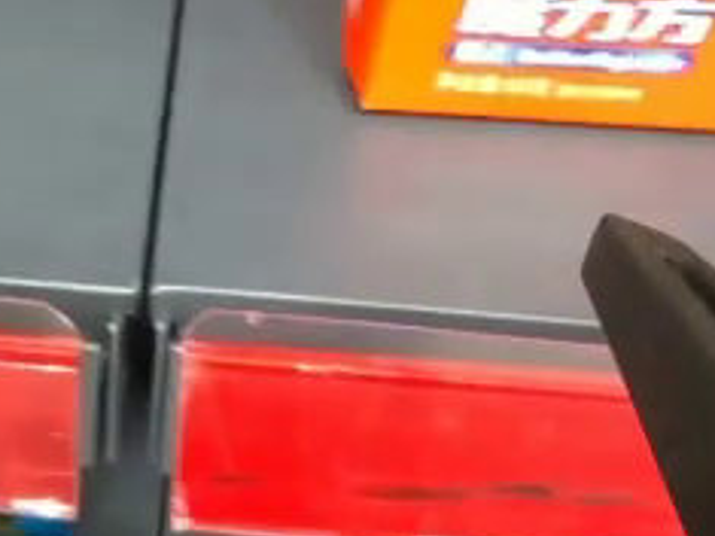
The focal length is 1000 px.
In camera coordinates, the spot at pixel 217,159 has a depth of 21.1 centimeters.
Measured in 3D, the distance from the spot at pixel 251,327 to the spot at pixel 25,68 is 8.8 centimeters.
When the spot at pixel 619,232 and the spot at pixel 25,68 are compared by camera distance, the farther is the spot at pixel 25,68.
Relative to the camera, the spot at pixel 196,53 sits at a depth of 23.2 centimeters.
Straight-line distance, the spot at pixel 555,418 to the spot at pixel 287,86: 9.2 centimeters.
Between the spot at pixel 287,86 and the spot at pixel 251,327, the one closer to the camera is the spot at pixel 251,327.
As the crow flies, the spot at pixel 619,232 to the spot at pixel 196,53 is 13.6 centimeters.
The camera sees the spot at pixel 555,418 at a depth of 19.8 centimeters.
